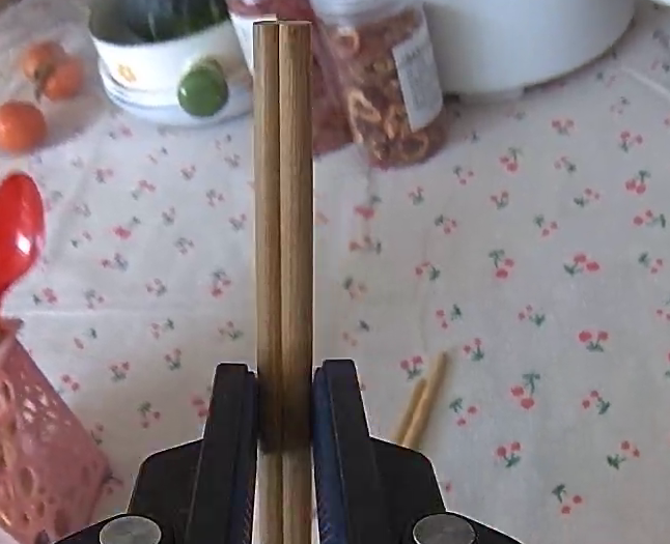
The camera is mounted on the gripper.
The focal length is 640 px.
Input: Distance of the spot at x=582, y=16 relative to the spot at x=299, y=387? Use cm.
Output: 37.6 centimeters.
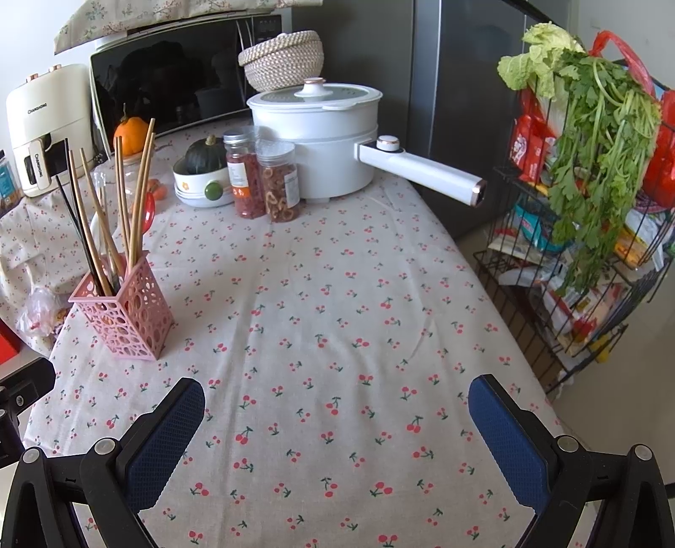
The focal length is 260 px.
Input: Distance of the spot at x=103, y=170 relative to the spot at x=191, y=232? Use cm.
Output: 36.2 centimeters.
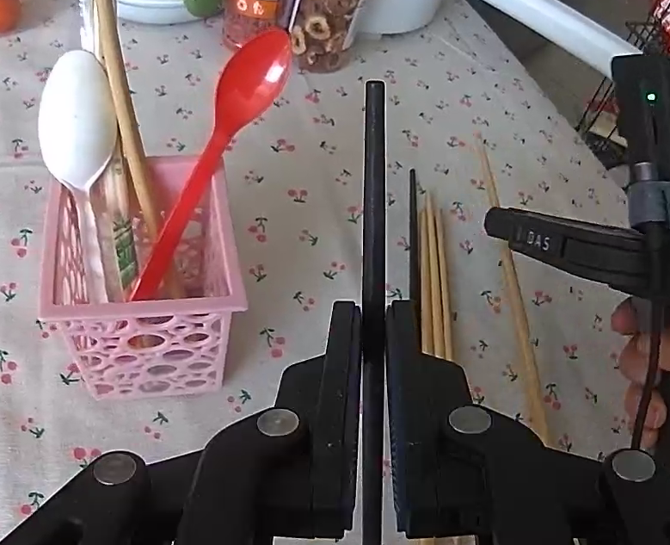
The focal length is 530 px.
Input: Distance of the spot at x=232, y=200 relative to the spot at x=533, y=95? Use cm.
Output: 34.8 centimeters.
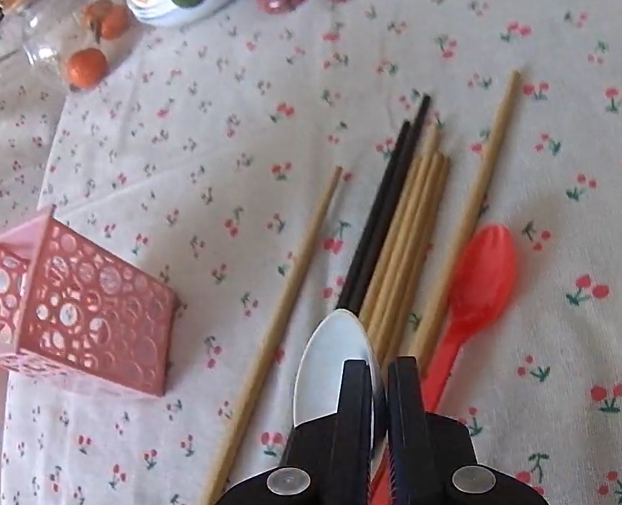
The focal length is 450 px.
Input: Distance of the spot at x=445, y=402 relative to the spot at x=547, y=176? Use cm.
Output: 10.9 centimeters.
